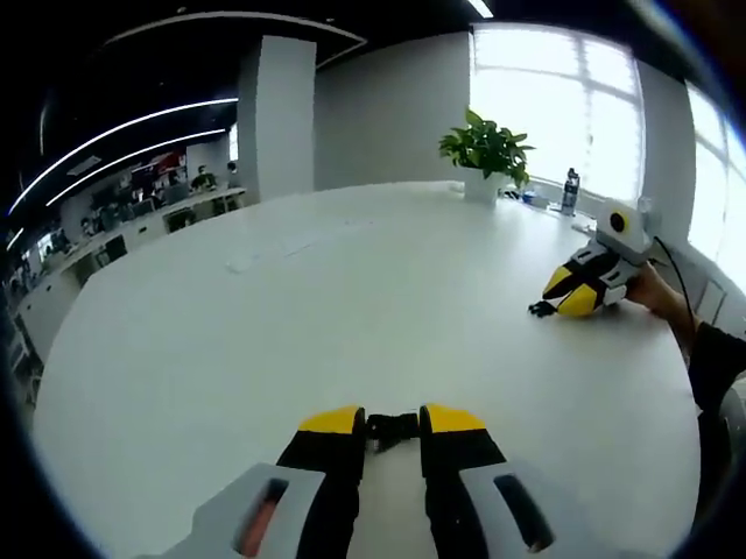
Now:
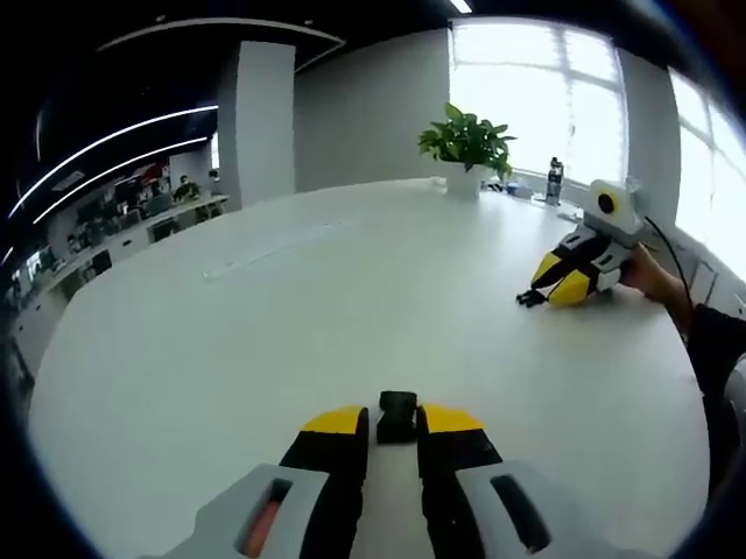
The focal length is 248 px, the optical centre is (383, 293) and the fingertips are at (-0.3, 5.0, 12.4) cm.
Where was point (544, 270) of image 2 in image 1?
[555, 283]
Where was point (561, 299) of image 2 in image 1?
[569, 311]
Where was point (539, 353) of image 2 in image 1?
[546, 361]
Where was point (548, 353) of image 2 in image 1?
[555, 362]
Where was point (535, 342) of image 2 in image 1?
[543, 351]
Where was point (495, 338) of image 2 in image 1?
[507, 343]
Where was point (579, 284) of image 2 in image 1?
[587, 298]
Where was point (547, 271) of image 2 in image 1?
[558, 284]
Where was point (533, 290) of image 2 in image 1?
[544, 301]
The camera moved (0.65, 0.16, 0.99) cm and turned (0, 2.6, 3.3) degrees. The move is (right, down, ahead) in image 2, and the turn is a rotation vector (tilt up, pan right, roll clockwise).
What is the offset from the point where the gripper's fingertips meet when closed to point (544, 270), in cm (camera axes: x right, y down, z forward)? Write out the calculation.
In image 1: (555, 283)
Lens distortion: too large to triangulate
Estimated depth ≈ 20.4 cm
Right of the camera ≈ 15.7 cm
Down from the camera ≈ -2.2 cm
From the fingertips = (right, down, depth) − fingertips = (15.7, -2.2, 20.4) − (-0.3, 5.0, 12.4) = (16.0, -7.2, 8.0) cm
Between the fingers? no
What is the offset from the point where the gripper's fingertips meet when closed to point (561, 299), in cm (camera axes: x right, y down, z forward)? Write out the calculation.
In image 1: (569, 311)
Lens distortion: too large to triangulate
Estimated depth ≈ 18.6 cm
Right of the camera ≈ 16.4 cm
Down from the camera ≈ 0.6 cm
From the fingertips = (right, down, depth) − fingertips = (16.4, 0.6, 18.6) − (-0.3, 5.0, 12.4) = (16.7, -4.4, 6.2) cm
Between the fingers? no
